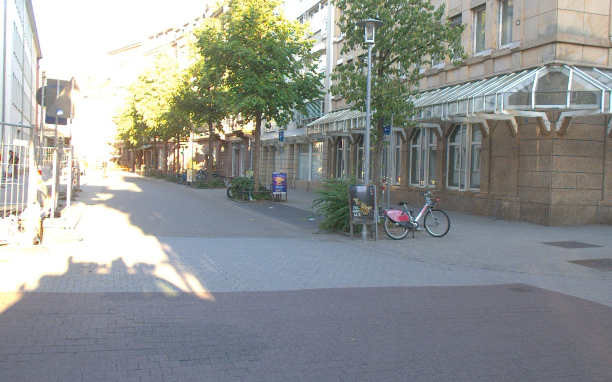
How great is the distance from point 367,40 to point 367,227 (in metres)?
4.54

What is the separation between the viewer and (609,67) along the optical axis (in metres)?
17.1

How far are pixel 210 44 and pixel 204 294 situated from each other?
21.8 metres

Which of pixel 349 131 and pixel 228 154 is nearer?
pixel 349 131

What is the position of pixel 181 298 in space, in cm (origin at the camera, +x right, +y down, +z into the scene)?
(-145, 121, 713)

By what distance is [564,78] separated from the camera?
1667cm

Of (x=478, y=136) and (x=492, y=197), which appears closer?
(x=492, y=197)

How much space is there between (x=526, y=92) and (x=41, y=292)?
43.2 feet

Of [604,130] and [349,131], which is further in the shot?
[349,131]

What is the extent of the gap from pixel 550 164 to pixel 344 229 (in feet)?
20.7

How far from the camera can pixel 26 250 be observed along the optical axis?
9.83 metres

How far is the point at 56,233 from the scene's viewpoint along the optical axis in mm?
11660

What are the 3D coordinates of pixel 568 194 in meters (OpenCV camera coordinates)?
(7.42, 0.11, 17.05)

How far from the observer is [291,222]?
18593 mm

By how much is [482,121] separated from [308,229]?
7.02 m

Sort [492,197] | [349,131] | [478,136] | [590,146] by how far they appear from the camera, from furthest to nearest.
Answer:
[349,131] → [478,136] → [492,197] → [590,146]

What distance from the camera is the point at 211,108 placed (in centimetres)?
4214

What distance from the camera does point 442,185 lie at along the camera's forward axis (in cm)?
2241

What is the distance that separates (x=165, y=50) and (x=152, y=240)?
4448 centimetres

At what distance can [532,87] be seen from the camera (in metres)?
16.0

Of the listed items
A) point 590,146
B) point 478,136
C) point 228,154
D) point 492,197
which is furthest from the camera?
point 228,154

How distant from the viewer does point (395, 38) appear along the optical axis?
15.2 metres

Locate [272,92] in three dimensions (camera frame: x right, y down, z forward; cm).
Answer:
(-152, -430, 2757)
